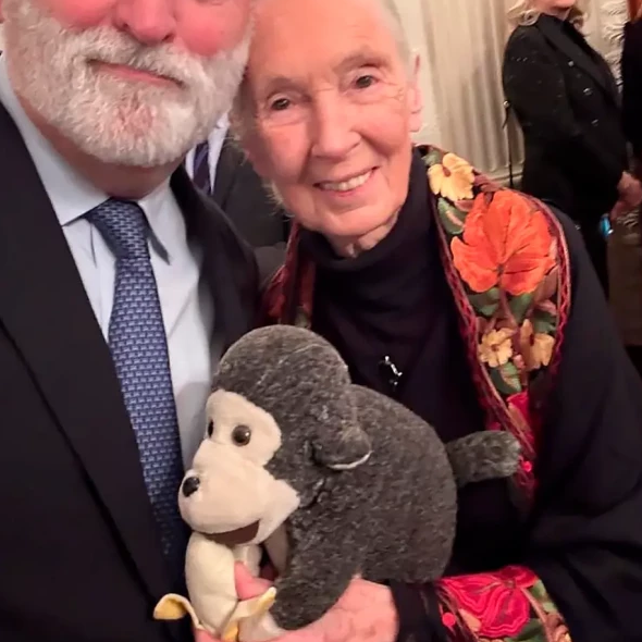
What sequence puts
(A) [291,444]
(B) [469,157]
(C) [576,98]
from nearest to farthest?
(A) [291,444] → (C) [576,98] → (B) [469,157]

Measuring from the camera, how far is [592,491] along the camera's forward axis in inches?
38.0

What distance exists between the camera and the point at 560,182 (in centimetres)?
280

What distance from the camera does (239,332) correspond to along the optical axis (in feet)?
3.25

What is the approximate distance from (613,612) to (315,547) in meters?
0.38

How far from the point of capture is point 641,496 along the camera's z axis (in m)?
0.99

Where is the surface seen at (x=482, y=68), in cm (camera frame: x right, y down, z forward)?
(60, -94, 319)

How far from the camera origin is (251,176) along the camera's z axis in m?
1.85

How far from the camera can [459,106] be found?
3208 mm

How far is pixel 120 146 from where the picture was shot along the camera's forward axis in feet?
2.89

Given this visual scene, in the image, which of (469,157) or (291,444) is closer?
(291,444)

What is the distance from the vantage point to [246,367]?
785 millimetres

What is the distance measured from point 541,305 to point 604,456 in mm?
179

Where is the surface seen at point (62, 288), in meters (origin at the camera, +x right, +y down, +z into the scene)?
(-0.25, -0.03, 0.85)

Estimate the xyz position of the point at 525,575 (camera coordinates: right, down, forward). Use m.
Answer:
(0.22, 0.28, 0.97)

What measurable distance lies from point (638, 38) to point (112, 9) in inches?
104

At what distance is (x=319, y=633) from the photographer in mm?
828

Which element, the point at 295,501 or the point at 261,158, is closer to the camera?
the point at 295,501

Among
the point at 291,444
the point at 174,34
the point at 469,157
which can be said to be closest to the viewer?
the point at 291,444

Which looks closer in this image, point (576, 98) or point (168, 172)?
point (168, 172)

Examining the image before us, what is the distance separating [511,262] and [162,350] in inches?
15.7

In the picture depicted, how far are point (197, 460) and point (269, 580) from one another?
135 mm

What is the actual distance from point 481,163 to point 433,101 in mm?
335
